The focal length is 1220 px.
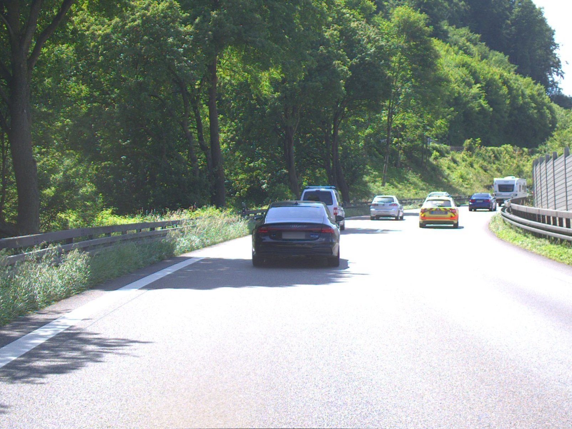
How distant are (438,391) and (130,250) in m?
14.3

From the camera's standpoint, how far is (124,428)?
7.97 metres

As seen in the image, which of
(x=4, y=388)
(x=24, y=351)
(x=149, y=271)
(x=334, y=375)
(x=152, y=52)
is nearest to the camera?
(x=4, y=388)

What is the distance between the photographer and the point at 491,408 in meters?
9.02

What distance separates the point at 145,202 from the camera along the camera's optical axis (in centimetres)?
5437

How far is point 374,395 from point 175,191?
4540 centimetres

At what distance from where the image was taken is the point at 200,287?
20.6 meters

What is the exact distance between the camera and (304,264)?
1087 inches

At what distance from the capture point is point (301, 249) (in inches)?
975

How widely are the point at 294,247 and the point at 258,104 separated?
54089mm

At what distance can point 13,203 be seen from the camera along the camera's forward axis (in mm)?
33889

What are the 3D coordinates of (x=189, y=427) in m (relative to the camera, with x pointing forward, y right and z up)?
(8.10, -0.64, -1.40)

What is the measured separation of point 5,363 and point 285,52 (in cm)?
4363

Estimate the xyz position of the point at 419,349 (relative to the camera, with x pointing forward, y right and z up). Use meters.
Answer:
(12.46, 1.35, -1.36)

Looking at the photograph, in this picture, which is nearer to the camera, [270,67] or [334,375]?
[334,375]

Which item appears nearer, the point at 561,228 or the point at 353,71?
the point at 561,228

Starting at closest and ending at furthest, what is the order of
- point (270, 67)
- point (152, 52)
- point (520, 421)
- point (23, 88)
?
point (520, 421)
point (23, 88)
point (152, 52)
point (270, 67)

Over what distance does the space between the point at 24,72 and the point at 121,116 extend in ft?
75.5

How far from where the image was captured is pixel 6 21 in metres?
35.0

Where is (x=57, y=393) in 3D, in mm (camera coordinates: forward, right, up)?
(9469, -1769, -1374)

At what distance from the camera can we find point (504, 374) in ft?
35.2

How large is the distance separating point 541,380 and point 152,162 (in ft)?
149
